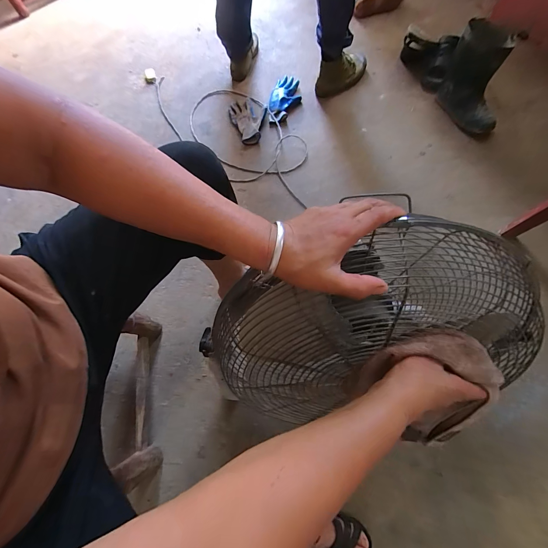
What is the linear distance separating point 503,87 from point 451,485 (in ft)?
4.557

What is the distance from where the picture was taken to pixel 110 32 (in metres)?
1.235

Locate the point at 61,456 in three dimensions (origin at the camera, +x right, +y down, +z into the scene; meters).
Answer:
(-0.234, 0.202, 0.305)

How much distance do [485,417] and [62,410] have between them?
0.910m

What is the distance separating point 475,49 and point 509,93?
0.340 metres

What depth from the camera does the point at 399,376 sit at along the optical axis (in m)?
0.292

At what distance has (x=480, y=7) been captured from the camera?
1.212m

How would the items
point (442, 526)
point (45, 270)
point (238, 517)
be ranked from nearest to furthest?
point (238, 517) → point (45, 270) → point (442, 526)

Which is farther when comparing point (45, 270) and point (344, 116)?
point (344, 116)

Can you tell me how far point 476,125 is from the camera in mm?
975

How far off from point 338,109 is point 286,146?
282mm

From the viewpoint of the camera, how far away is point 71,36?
123.6cm

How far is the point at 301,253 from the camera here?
0.915ft

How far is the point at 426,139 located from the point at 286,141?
0.500 m

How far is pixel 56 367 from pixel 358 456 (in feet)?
1.098

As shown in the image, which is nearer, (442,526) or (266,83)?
(442,526)

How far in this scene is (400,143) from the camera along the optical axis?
0.982 metres

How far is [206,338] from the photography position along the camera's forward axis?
19.55 inches

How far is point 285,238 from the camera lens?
0.949 feet

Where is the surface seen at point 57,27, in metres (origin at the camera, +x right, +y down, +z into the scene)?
(-0.978, -1.114, 1.247)

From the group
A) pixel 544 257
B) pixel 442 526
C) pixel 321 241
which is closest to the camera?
pixel 321 241

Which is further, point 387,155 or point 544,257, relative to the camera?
point 387,155

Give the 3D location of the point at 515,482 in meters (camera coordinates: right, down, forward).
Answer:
(0.550, 0.474, 0.629)
